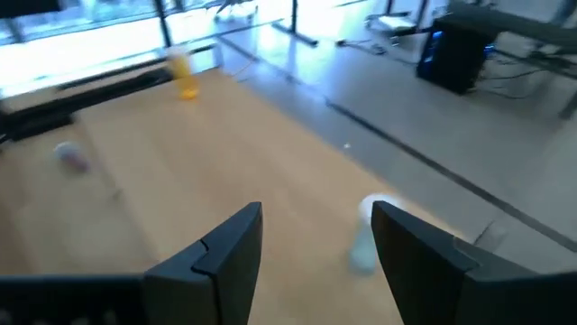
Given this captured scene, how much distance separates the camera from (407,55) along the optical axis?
114.55 inches

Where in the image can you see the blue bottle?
[366, 236]

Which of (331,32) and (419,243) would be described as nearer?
(419,243)

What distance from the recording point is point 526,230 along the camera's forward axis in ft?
4.704

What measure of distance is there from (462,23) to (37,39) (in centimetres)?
361.9

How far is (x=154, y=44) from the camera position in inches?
105.36

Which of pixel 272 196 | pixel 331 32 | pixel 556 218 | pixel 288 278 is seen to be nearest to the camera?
pixel 288 278

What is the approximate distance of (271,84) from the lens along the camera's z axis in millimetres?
2392

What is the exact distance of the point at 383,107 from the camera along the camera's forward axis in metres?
2.225

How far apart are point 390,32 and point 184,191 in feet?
11.702

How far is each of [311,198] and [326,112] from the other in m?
1.931

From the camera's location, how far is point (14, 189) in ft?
1.434

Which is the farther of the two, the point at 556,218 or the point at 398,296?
the point at 556,218

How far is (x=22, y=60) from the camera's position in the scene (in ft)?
7.592

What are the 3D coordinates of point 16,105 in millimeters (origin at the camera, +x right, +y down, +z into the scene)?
(-562, -117, 584)

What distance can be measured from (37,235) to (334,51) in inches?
114.22

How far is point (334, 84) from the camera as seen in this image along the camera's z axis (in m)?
2.441

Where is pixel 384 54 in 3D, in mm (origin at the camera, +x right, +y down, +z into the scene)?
(902, -1084, 2913)
